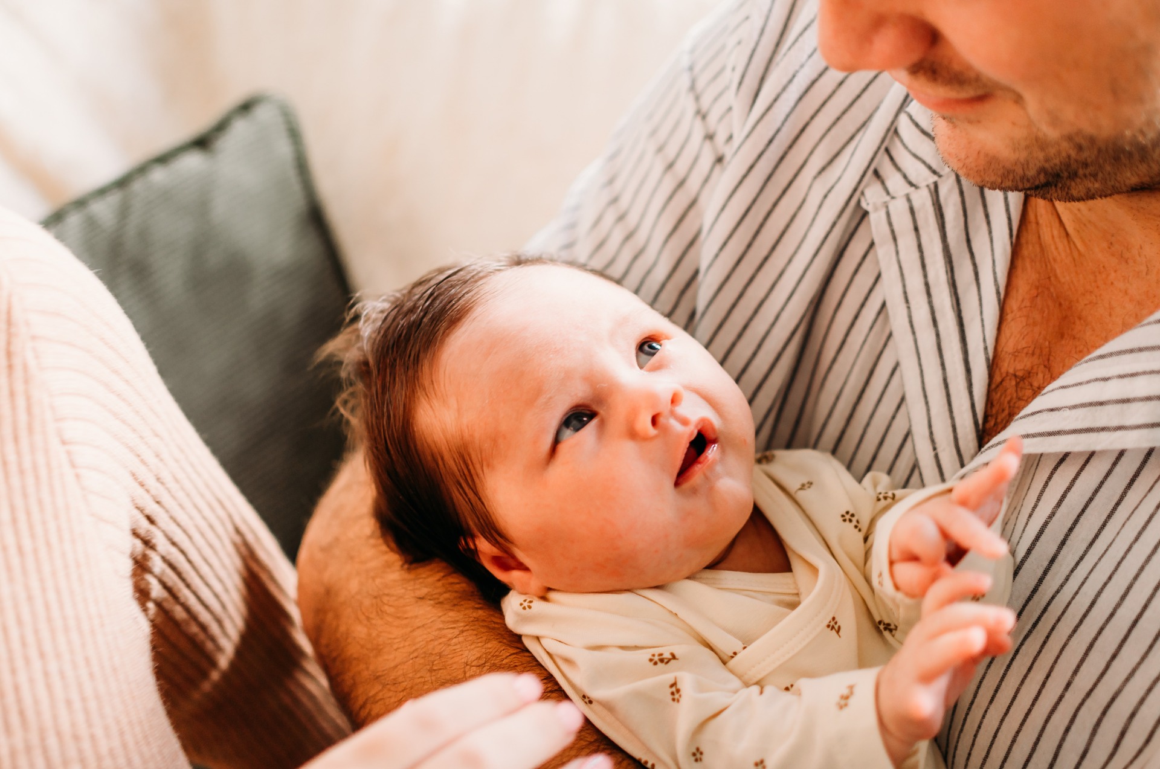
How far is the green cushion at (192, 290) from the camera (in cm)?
84.0
